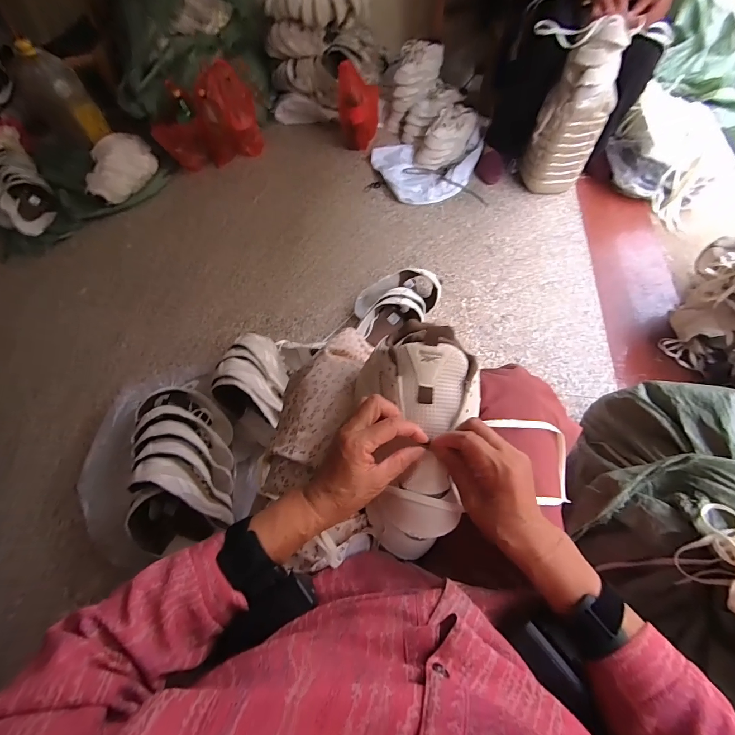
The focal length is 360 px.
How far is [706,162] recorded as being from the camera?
3.655 ft

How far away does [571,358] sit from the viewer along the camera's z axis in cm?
94.1

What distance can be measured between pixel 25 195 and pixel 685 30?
2478mm

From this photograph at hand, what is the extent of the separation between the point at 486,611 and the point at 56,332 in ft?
3.92

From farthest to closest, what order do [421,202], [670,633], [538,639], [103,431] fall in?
[421,202] > [103,431] > [670,633] > [538,639]

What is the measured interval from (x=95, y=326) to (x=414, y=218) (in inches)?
40.97

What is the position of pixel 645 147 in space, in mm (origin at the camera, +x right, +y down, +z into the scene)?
(891, -705, 1146)

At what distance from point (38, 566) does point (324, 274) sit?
3.192ft

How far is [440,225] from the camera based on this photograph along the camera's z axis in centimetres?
122.0

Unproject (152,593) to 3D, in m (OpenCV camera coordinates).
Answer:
(-0.168, 0.178, 0.280)

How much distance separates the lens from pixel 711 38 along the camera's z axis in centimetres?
133.0

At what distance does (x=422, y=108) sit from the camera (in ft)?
4.64

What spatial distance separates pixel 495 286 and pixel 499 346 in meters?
0.22

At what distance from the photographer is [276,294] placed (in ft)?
3.61

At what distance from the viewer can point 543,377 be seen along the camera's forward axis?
0.92 m

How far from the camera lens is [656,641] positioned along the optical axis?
269 millimetres

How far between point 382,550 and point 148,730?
26.9 cm

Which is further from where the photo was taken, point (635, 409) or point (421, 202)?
point (421, 202)

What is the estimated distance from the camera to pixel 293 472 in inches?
16.05

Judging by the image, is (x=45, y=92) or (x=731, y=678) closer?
(x=731, y=678)

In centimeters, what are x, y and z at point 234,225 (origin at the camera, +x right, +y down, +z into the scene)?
(-46.5, -49.6, 125.2)

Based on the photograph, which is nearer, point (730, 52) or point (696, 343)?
point (696, 343)

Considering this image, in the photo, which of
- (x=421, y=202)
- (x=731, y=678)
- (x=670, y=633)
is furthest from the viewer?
(x=421, y=202)
